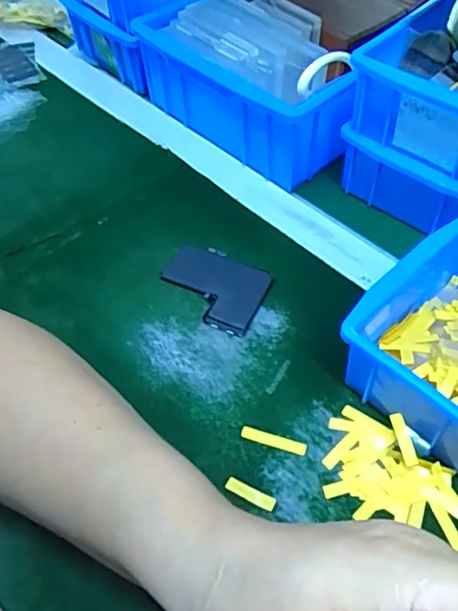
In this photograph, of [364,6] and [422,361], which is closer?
[422,361]

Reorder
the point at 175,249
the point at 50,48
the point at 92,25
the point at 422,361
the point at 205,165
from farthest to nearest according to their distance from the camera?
1. the point at 50,48
2. the point at 92,25
3. the point at 205,165
4. the point at 175,249
5. the point at 422,361

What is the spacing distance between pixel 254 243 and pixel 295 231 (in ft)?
0.12

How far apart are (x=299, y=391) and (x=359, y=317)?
7.1cm

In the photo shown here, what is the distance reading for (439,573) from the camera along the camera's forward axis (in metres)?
0.15

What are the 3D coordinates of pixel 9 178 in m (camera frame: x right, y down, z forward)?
(-0.200, -0.116, 0.508)

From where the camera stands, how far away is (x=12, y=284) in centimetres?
41.3

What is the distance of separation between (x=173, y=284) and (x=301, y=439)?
14.9 centimetres

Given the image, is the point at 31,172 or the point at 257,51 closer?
the point at 257,51

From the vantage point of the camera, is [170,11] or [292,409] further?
[170,11]

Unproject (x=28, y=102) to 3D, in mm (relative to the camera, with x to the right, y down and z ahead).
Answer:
(-207, -209, 572)

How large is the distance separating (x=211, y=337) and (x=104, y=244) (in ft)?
0.41

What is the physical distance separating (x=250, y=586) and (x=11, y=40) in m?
0.67

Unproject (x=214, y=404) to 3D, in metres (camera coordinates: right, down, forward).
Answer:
(-0.009, 0.063, 0.351)

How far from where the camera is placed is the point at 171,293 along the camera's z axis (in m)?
0.41

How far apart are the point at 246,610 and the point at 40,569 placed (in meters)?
0.18

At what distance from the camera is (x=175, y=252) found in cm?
43.0

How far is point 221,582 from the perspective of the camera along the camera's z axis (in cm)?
16.7

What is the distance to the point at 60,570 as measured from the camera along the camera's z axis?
0.29m

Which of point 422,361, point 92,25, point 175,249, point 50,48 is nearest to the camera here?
point 422,361

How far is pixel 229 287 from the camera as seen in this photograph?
402 millimetres

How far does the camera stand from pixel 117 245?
438 mm

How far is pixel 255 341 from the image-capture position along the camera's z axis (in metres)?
0.38
